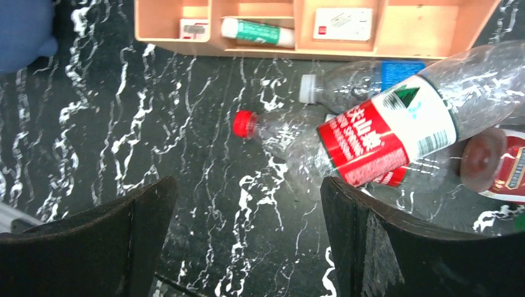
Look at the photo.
Q: If the robot was trying to centre the bottle @ column 451, row 101, did its aim overshoot to the right?
A: no
Q: Suppose the red-and-white label @ column 507, row 189 gets nudged to the left in the picture; would it end up more centred?
A: yes
Q: When handing tools across in bottom-to-top image order, which of the bottle @ column 451, row 101 or the red-and-white label @ column 507, row 189 passes over last?
A: the bottle
